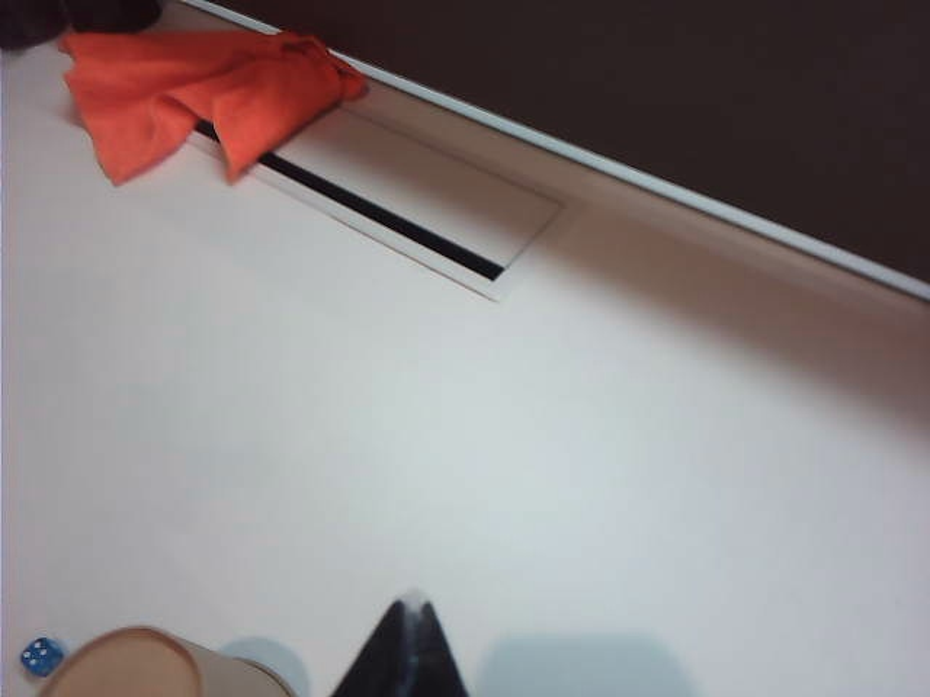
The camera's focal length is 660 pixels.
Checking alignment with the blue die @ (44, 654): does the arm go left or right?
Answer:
Easy: left.
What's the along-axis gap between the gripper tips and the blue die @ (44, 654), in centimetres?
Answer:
About 10.5 centimetres.
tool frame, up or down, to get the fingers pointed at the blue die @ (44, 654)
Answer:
The gripper should go down.
